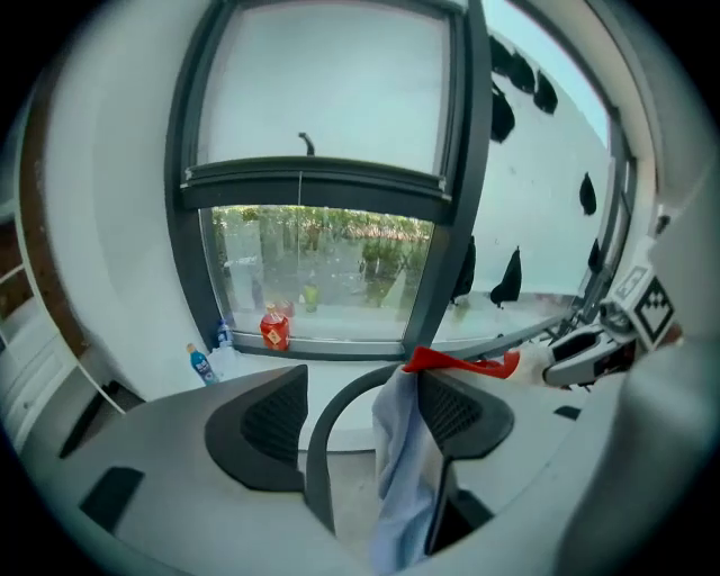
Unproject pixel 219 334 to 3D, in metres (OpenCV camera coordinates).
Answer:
(-0.625, 0.214, 0.593)

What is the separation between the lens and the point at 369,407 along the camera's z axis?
1.782ft

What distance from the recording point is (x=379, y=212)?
1.519 feet

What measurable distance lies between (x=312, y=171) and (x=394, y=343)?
0.746m

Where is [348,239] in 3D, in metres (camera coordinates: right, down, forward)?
(-0.050, -0.153, 0.543)

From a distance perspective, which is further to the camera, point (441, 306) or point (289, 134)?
point (441, 306)

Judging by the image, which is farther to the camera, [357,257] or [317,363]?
[317,363]

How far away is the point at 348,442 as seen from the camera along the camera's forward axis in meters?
0.459

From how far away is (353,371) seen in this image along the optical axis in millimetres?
671

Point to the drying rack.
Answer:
(317, 451)

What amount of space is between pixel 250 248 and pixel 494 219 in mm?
932

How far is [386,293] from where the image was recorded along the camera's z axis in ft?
2.157

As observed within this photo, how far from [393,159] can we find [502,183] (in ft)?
1.496

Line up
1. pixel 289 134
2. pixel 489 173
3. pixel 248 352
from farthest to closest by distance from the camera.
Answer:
pixel 248 352
pixel 489 173
pixel 289 134

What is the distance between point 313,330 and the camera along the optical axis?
0.719 metres

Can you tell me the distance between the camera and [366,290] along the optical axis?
0.646 meters

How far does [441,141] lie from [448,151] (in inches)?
1.74

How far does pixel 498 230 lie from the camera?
1.878ft
